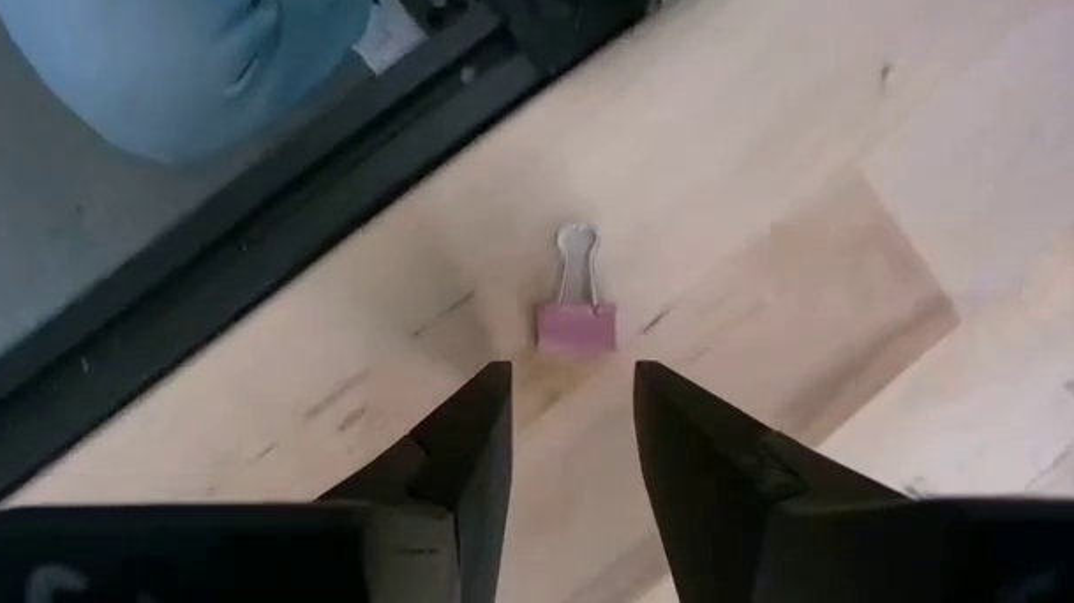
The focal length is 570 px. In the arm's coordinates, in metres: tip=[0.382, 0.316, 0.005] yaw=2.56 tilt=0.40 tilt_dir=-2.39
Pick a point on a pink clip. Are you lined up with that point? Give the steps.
Pink clip: pixel (574, 314)
Going straight down, the gripper lands at: (575, 379)
Error right in the picture: about -0.001 m
Error up in the picture: about 0.012 m
Picture right, in the arm's axes = (cos(yaw), sin(yaw)) = (cos(2.56), sin(2.56)) = (-0.836, 0.549)
Picture up, in the arm's axes = (-sin(yaw), cos(yaw)) = (-0.549, -0.836)
Move = error right * picture right + error up * picture up = -0.001 * (-0.836, 0.549) + 0.012 * (-0.549, -0.836) = (-0.006, -0.011) m
Target = tip + move = (0.382, 0.316) + (-0.006, -0.011) = (0.376, 0.305) m
Length of the move = sqrt((-0.006)^2 + (-0.011)^2) = 0.013 m
Lined up (within 0.02 m)? 0.013 < 0.02, so yes
